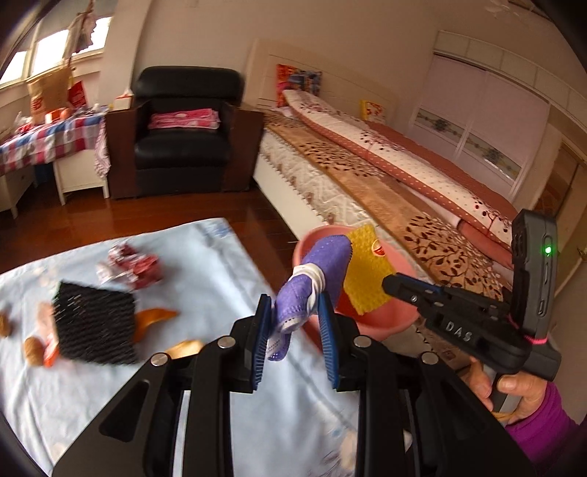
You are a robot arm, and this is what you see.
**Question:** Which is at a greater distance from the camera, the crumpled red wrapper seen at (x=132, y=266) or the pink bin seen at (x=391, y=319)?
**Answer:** pink bin

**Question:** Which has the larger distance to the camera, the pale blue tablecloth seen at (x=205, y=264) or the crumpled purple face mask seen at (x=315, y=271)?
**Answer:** pale blue tablecloth

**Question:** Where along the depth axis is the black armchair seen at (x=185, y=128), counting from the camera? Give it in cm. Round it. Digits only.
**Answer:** 113

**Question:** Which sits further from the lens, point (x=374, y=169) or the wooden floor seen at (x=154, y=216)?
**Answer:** wooden floor seen at (x=154, y=216)

